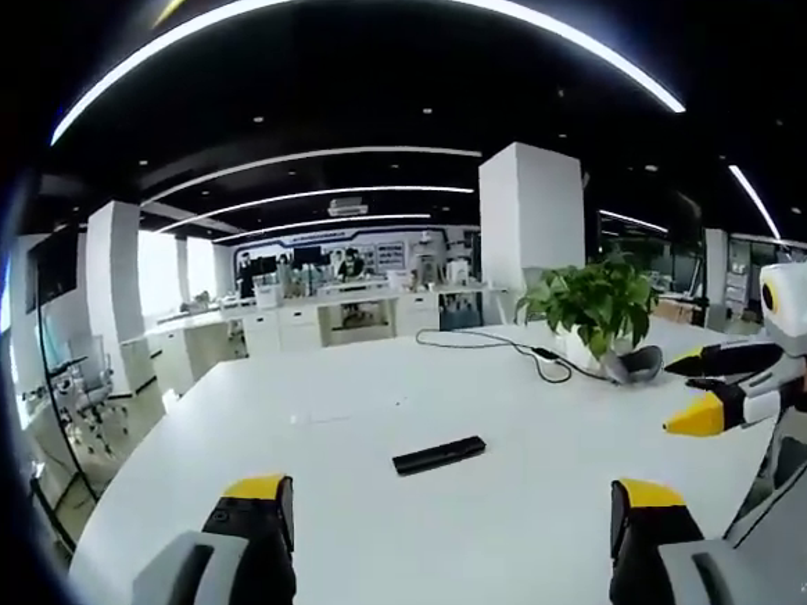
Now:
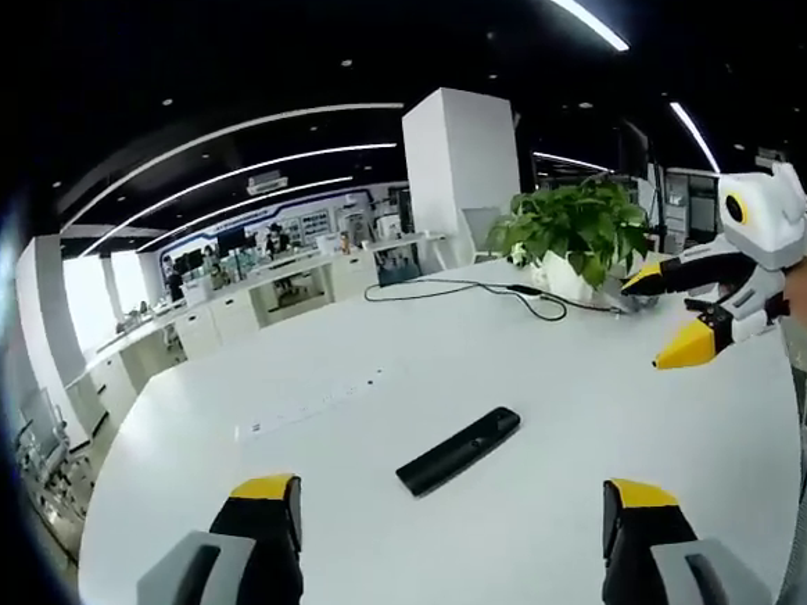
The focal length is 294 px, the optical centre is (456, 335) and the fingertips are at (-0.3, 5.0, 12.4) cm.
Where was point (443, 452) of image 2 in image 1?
[426, 454]
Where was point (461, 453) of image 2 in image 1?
[436, 457]
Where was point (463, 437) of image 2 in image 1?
[444, 449]
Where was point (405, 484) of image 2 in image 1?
[395, 467]
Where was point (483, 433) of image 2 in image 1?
[456, 449]
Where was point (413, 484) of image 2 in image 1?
[401, 468]
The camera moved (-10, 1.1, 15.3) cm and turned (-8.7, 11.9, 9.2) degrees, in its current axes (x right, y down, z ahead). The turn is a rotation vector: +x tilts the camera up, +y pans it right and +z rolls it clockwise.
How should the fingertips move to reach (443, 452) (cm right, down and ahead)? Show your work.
Match in image 1: (426, 454)
Lens distortion: small
Corrected for the turn = (426, 454) rotated by (8.7, -11.9, -9.2) degrees = (381, 416)
Parallax in x = 381 - 443 = -62 px
Pixels from centre = 381 - 456 = -75 px
Depth = (focal length × move right - pixels from centre × move ahead) / parallax = (294 × (-10) - (-75) × 15.3) / (-62) = (-2940 - (-1147.5)) / (-62) = -1792.5 / (-62) = 28.9 cm
Right of the camera ≈ -1.3 cm
Down from the camera ≈ 12.2 cm
From the fingertips = (right, down, depth) - fingertips = (-1.3, 12.2, 28.9) - (-0.3, 5.0, 12.4) = (-1.0, 7.2, 16.5) cm
Between the fingers? no
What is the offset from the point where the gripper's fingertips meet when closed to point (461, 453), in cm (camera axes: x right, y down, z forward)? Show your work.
Match in image 1: (436, 457)
Lens distortion: small
Corrected for the turn = (436, 457) rotated by (8.7, -11.9, -9.2) degrees = (392, 417)
Parallax in x = 392 - 461 = -69 px
Pixels from centre = 392 - 456 = -64 px
Depth = (focal length × move right - pixels from centre × move ahead) / parallax = (294 × (-10) - (-64) × 15.3) / (-69) = (-2940 - (-979.2)) / (-69) = -1960.8 / (-69) = 28.4 cm
Right of the camera ≈ 0.5 cm
Down from the camera ≈ 12.0 cm
From the fingertips = (right, down, depth) - fingertips = (0.5, 12.0, 28.4) - (-0.3, 5.0, 12.4) = (0.8, 7.0, 16.0) cm
Between the fingers? no
